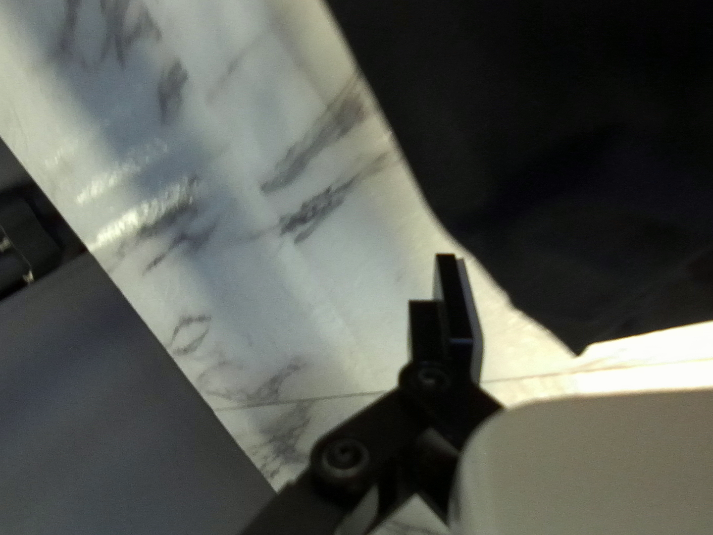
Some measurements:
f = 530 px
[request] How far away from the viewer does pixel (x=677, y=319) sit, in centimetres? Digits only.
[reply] 17.4
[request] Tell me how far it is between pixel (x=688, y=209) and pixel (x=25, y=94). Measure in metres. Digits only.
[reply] 0.303
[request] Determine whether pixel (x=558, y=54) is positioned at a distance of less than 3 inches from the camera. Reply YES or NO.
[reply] NO.
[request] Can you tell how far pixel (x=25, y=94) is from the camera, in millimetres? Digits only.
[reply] 288
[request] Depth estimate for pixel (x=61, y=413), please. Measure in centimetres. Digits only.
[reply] 33.6
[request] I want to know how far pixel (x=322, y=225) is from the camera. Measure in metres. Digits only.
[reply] 0.237
